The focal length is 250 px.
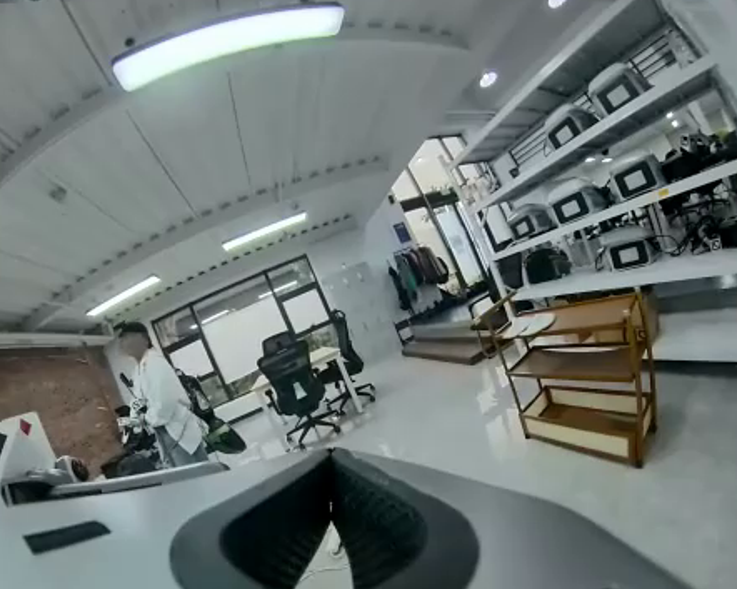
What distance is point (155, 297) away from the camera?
3.88m

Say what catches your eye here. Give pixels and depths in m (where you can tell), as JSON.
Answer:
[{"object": "pale slippers", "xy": [527, 322], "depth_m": 1.150}, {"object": "shelf", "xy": [587, 381]}]

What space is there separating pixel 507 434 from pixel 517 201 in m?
2.02

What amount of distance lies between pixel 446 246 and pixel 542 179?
450.0cm

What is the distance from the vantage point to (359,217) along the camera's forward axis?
5.18 metres

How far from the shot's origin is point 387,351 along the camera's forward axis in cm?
473.6

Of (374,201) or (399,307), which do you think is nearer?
(374,201)

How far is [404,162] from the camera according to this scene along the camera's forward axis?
3.37 m

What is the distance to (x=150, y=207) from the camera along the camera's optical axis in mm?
1972

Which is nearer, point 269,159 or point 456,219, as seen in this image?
point 269,159

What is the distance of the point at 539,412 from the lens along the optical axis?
4.262ft

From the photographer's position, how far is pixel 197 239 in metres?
3.04

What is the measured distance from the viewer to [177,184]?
1961 millimetres

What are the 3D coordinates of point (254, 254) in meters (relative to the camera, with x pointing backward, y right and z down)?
(-4.687, -2.234, -0.836)

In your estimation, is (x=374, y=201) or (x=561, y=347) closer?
(x=561, y=347)

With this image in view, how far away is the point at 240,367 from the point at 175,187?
138.92 inches

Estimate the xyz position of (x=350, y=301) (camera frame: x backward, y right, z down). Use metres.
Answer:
(-4.700, -0.323, 0.123)

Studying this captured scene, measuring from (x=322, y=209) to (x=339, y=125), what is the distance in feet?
6.22
